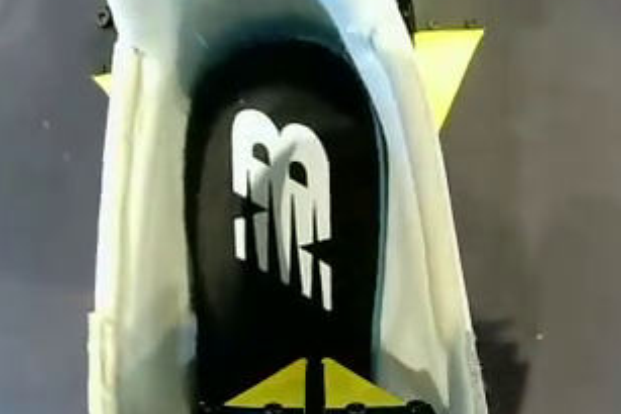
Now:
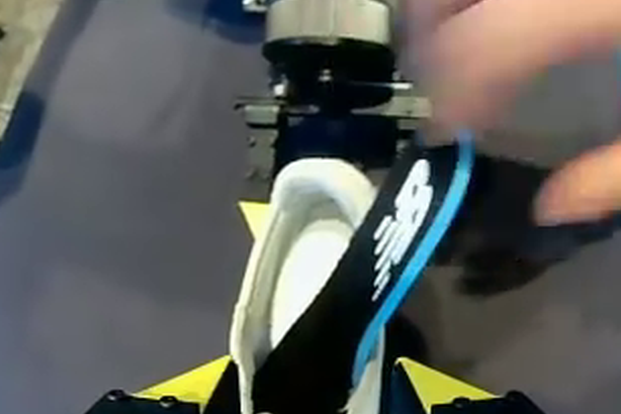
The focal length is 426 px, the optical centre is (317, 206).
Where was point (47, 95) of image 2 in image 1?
out of view
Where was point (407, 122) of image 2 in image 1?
out of view
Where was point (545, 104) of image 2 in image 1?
out of view
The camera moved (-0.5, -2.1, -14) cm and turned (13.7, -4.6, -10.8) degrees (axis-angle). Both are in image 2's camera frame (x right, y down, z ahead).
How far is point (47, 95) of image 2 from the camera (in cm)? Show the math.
Match in image 1: out of view, so can't triangulate
Estimated depth: about 39.7 cm
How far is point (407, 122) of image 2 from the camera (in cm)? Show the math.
Match in image 1: out of view, so can't triangulate
Estimated depth: about 24.7 cm
